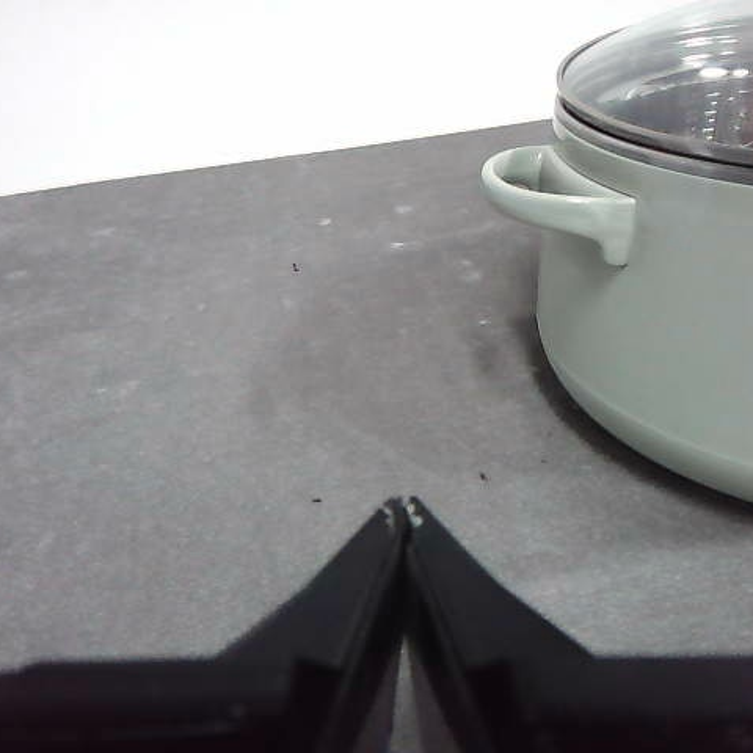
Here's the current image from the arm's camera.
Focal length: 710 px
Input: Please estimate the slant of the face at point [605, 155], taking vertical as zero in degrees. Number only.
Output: 9
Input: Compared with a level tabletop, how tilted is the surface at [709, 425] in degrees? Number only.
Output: 89
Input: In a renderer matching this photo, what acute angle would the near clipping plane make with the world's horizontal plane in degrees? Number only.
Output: 56
